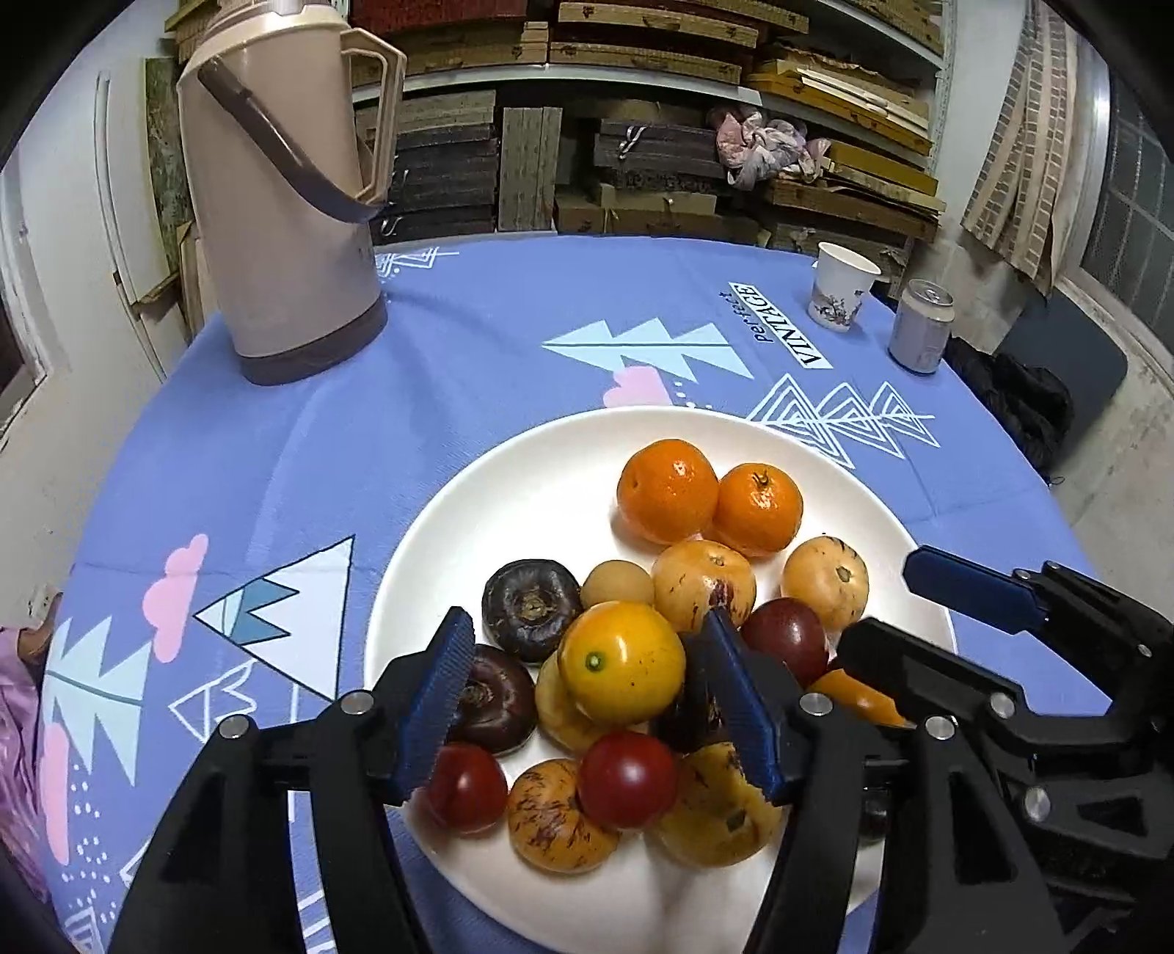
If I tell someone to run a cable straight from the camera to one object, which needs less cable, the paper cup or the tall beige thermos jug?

The tall beige thermos jug

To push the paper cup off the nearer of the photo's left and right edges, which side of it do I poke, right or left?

Left

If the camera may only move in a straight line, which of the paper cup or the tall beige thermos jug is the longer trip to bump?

The paper cup

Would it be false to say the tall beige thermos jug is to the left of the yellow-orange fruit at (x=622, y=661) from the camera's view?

No

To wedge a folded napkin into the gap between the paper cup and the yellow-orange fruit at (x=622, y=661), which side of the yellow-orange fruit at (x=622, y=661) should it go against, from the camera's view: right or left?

Right

